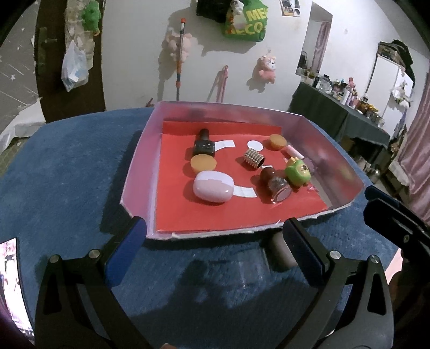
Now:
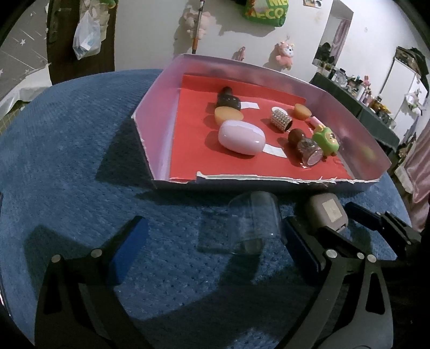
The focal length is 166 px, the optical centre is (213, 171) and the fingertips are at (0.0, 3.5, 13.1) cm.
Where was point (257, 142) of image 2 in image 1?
[226, 191]
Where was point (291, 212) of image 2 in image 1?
[257, 247]
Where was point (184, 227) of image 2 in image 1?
[170, 266]
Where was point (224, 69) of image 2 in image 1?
[201, 110]
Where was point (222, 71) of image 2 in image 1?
[199, 113]
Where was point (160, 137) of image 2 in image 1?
[146, 197]
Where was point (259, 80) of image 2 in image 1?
[237, 114]
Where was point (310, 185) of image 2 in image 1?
[267, 230]
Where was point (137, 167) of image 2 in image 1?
[129, 223]
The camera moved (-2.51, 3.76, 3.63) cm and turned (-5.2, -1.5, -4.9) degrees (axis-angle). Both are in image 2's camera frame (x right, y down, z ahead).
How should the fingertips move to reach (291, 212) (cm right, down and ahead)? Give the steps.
Same point in image 1: (257, 247)
Lens distortion: too large to triangulate
Depth by eye ≈ 14.1 cm
Right of the camera ≈ 7.4 cm
Down from the camera ≈ 3.8 cm
Offset = (right, down, depth) − fingertips = (7.4, 3.8, 14.1) − (0.0, 3.5, 13.1) = (7.4, 0.3, 1.0) cm
Between the fingers? no
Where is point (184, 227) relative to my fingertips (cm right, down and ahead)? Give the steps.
Same point in image 1: (170, 266)
Lens distortion: too large to triangulate
Depth by eye ≈ 11.7 cm
Right of the camera ≈ -2.1 cm
Down from the camera ≈ 4.2 cm
Offset = (right, down, depth) − fingertips = (-2.1, 4.2, 11.7) − (0.0, 3.5, 13.1) = (-2.1, 0.7, -1.4) cm
Between the fingers? maybe
